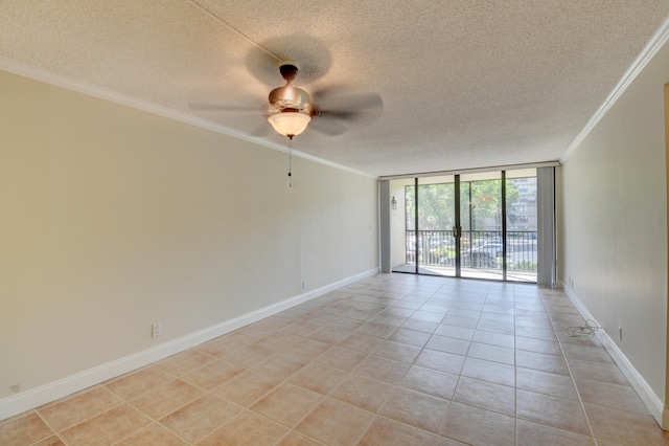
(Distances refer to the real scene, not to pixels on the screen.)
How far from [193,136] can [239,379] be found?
2380mm

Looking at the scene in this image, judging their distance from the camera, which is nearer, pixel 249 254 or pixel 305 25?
pixel 305 25

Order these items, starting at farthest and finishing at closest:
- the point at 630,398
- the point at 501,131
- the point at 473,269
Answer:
1. the point at 473,269
2. the point at 501,131
3. the point at 630,398

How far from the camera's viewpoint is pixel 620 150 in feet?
8.21

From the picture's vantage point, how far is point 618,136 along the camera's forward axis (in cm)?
255

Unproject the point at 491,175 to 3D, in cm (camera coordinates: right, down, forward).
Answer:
(327, -99, 625)

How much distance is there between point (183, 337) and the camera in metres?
3.01

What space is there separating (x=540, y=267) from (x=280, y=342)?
506 cm

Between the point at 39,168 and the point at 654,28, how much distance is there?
3.97 m

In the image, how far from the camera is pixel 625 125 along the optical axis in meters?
2.38

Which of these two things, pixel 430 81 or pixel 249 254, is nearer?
pixel 430 81

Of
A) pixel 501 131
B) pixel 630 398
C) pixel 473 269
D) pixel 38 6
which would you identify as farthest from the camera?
pixel 473 269

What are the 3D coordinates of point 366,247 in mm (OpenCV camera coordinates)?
(717, 552, 6754)

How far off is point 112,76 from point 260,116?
1208 millimetres

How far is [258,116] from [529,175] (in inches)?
217

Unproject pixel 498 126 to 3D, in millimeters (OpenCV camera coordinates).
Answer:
(1842, -1089, 3381)

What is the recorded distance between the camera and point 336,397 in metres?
2.21

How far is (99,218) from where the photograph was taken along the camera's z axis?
2434 millimetres

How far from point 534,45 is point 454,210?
5057mm

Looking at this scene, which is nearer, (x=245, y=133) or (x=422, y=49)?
(x=422, y=49)

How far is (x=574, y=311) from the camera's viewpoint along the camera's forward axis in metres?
4.09

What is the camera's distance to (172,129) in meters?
2.95

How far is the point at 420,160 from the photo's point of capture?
527 centimetres
